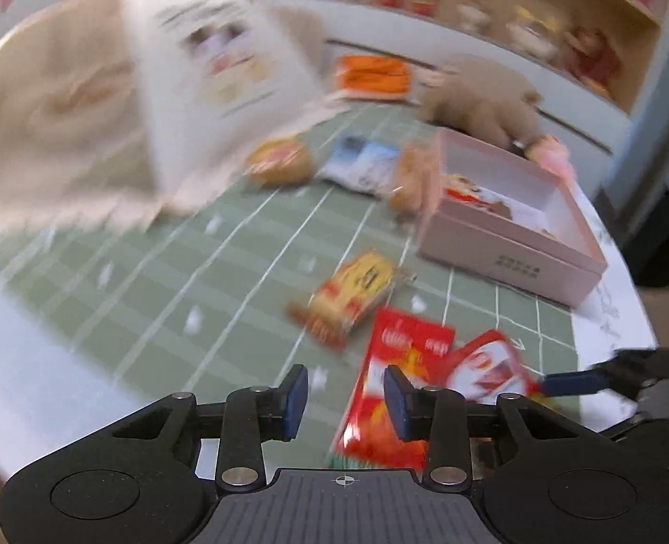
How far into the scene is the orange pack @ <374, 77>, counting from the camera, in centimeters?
63.0 cm

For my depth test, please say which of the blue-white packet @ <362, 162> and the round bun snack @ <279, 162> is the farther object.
The blue-white packet

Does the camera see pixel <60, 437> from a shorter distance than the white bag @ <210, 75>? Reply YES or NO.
YES

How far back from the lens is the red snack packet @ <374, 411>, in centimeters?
20.8 cm

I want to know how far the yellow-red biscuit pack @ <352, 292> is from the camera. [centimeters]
26.6 cm

